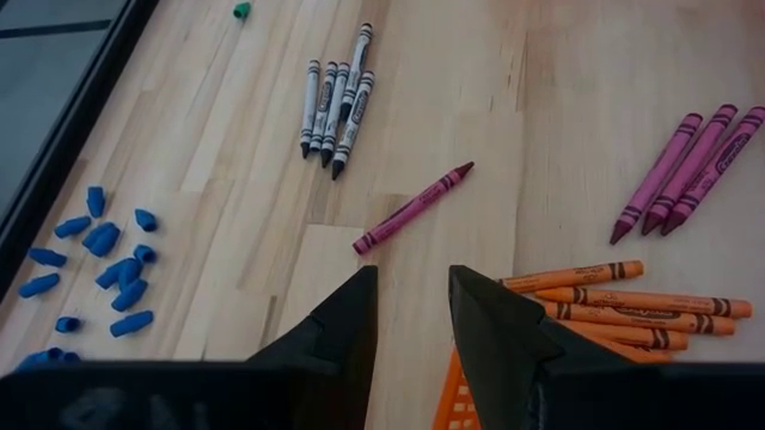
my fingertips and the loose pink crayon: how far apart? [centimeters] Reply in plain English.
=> The loose pink crayon lies roughly 13.4 cm from the fingertips.
